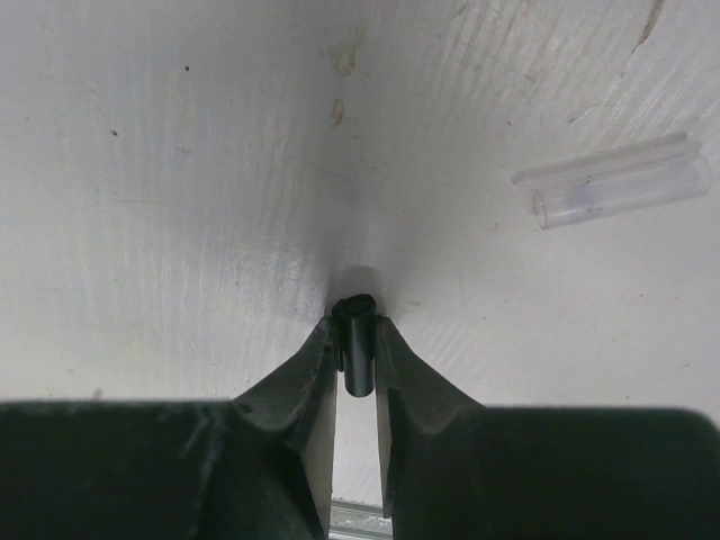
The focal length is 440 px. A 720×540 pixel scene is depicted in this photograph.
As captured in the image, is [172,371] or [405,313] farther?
[172,371]

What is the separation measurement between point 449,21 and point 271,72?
4.2 cm

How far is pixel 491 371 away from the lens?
0.164 metres

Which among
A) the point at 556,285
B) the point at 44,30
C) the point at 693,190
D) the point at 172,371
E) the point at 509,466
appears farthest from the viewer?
the point at 172,371

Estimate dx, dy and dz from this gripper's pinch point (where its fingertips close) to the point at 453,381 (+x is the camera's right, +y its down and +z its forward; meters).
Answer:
(0.037, 0.024, 0.018)

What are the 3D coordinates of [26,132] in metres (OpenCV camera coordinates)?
(-0.086, -0.036, 0.111)

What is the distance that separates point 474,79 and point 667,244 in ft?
0.259

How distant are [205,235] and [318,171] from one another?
4.1cm

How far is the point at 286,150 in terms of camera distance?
11.3 centimetres

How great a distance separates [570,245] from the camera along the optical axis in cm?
12.9

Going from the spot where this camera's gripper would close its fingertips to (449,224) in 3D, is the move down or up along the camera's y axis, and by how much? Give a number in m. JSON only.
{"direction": "up", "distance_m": 0.032}

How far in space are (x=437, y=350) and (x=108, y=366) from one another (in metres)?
0.125

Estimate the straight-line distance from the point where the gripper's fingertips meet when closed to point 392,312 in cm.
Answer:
1.3

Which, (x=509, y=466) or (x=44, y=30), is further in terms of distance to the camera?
(x=44, y=30)

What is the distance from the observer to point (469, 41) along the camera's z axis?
0.319ft

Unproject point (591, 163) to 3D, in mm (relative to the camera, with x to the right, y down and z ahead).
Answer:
(60, -29, 114)

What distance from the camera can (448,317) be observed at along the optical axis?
0.485 feet

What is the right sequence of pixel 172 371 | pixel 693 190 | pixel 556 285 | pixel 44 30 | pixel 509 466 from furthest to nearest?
pixel 172 371 > pixel 556 285 > pixel 693 190 > pixel 44 30 > pixel 509 466

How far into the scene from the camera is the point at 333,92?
4.12 inches

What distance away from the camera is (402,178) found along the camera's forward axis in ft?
0.386

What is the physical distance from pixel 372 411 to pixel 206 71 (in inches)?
5.36

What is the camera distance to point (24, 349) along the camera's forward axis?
6.35 inches

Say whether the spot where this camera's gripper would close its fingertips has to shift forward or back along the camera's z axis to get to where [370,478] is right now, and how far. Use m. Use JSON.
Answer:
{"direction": "forward", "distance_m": 0.064}

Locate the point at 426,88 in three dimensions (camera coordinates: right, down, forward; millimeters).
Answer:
(15, -44, 103)

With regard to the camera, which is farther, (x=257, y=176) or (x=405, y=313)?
(x=405, y=313)

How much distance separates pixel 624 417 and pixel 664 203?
0.365ft

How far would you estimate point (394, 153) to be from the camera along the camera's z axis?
113 millimetres
